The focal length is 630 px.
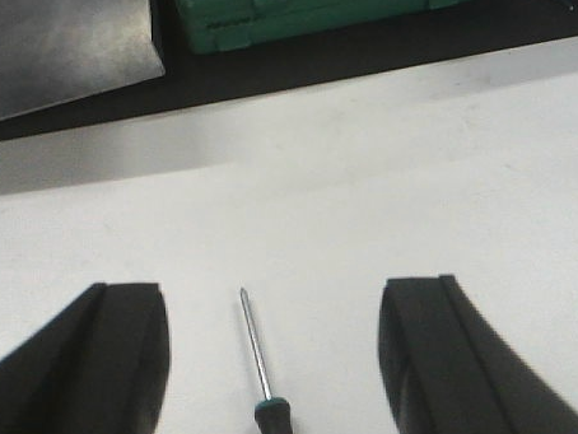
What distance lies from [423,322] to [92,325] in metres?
0.052

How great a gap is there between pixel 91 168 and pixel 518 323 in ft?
1.368

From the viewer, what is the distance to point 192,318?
509 millimetres

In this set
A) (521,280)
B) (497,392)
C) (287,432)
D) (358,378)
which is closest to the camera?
(497,392)

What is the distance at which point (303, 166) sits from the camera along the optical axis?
61.5 centimetres

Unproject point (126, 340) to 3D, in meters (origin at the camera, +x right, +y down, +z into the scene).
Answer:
(-0.025, 0.019, 0.098)

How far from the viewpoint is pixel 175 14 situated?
0.715 metres

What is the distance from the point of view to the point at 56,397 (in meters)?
0.086

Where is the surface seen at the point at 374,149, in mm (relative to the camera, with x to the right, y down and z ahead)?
(86, -68, 627)

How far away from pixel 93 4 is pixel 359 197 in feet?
1.255

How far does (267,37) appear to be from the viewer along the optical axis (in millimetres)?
680

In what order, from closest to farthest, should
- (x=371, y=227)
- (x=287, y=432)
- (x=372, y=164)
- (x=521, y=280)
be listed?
(x=287, y=432)
(x=521, y=280)
(x=371, y=227)
(x=372, y=164)

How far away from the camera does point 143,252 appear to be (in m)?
0.554

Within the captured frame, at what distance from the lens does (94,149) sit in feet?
2.122

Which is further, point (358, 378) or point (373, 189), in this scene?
point (373, 189)

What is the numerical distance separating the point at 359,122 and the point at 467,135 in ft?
0.357

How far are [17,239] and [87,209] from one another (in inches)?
2.59

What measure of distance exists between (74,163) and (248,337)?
0.902ft

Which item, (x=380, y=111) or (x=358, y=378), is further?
(x=380, y=111)

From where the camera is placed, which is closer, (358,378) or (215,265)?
(358,378)

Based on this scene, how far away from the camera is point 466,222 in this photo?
1.838ft

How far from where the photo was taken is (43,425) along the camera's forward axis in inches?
3.19

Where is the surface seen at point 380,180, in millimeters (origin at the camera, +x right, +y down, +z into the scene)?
(87, -35, 599)
